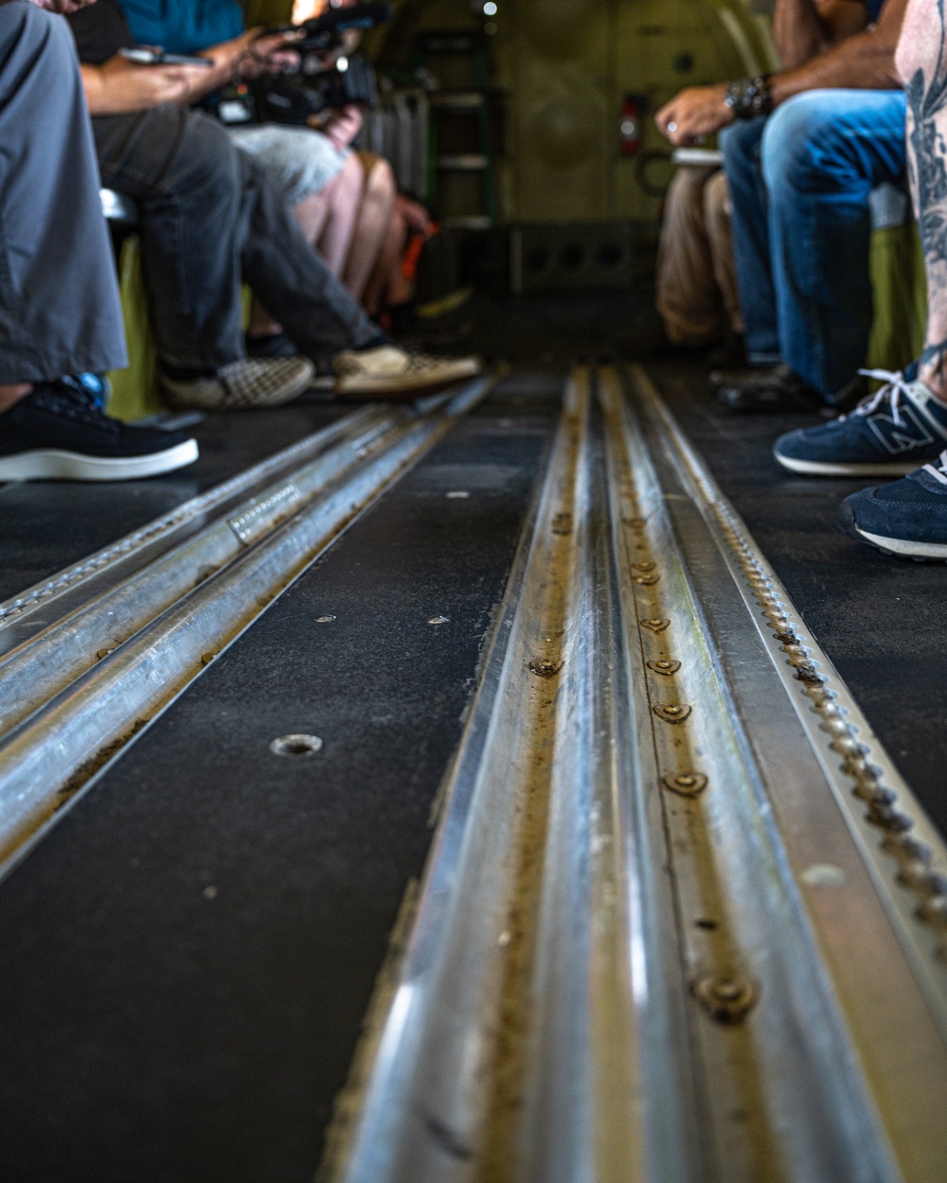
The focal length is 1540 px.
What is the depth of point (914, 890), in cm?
139.4
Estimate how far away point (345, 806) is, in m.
1.478
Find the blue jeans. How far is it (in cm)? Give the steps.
Location: (812, 225)
Endpoints: (798, 374), (824, 90)
Size in the image = sqrt((824 - 798)^2 + (374 - 90)^2) = 285 px
Physical size ≈ 50.0 cm
Depth = focal length * physical size / size in the image = 1540 * 50.0 / 285 = 270.2 cm
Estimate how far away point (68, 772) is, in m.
1.550
